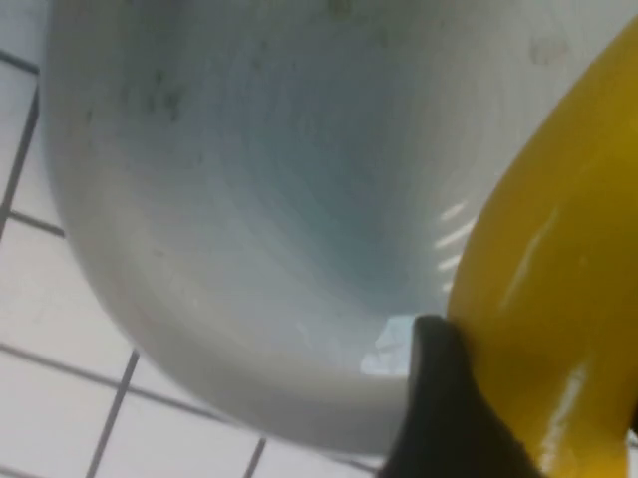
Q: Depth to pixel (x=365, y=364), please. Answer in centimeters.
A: Pixel (x=365, y=364) is at a depth of 19.1 centimeters.
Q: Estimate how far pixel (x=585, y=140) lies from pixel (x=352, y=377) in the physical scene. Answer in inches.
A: Measured in 3D, the distance from pixel (x=352, y=377) to pixel (x=585, y=140) is 4.5 inches.
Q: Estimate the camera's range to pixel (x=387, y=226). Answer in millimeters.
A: Pixel (x=387, y=226) is at a depth of 182 millimeters.
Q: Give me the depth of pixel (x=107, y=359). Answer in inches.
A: In camera coordinates, pixel (x=107, y=359) has a depth of 7.3 inches.
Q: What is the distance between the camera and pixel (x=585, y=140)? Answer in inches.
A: Looking through the camera, pixel (x=585, y=140) is about 3.8 inches away.
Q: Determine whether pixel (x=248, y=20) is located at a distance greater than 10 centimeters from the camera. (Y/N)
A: Y
